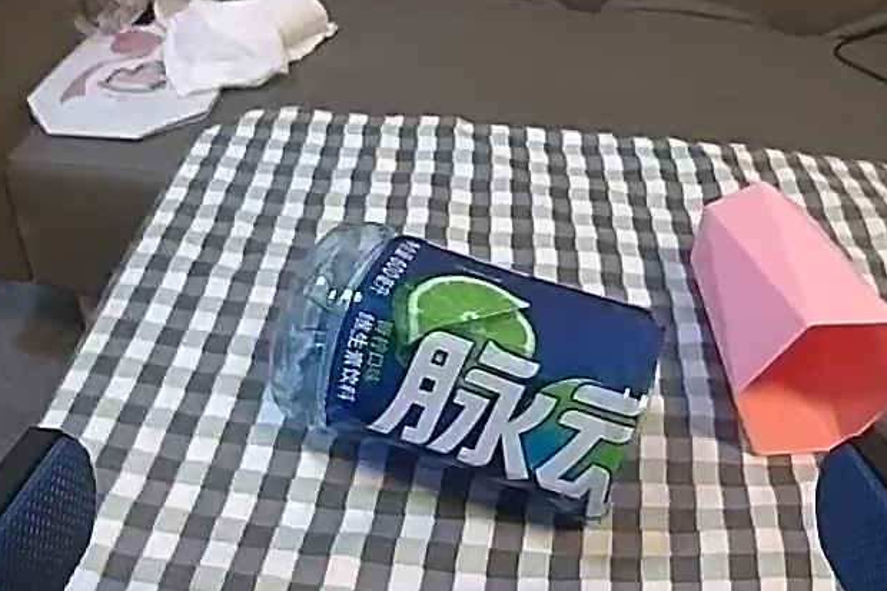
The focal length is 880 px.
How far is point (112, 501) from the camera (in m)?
0.26
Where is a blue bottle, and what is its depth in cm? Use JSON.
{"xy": [472, 369], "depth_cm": 24.1}
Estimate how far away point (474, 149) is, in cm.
44.4
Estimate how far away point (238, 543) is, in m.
0.25
